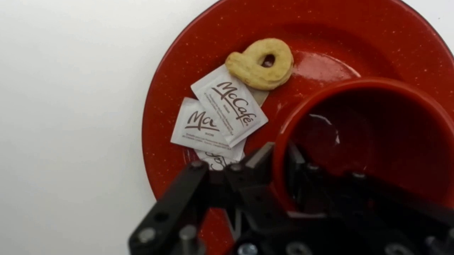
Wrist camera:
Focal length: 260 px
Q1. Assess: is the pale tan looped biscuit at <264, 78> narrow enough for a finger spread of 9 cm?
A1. yes

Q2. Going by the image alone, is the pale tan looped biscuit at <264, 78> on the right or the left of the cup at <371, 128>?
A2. left

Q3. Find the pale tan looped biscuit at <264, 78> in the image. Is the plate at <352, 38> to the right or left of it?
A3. right

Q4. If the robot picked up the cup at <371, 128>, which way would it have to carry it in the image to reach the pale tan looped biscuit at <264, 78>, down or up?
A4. up

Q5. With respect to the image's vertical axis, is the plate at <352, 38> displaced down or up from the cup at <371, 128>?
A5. up

